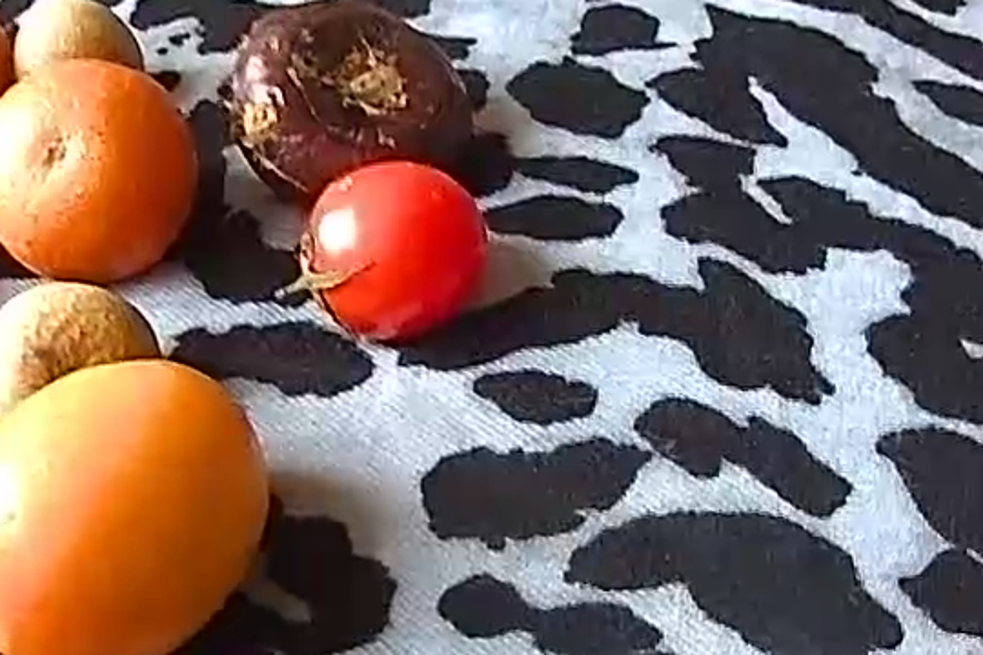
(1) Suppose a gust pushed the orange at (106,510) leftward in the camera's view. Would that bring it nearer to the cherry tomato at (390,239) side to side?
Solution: No
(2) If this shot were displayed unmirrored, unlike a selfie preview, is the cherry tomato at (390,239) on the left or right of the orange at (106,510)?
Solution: Right
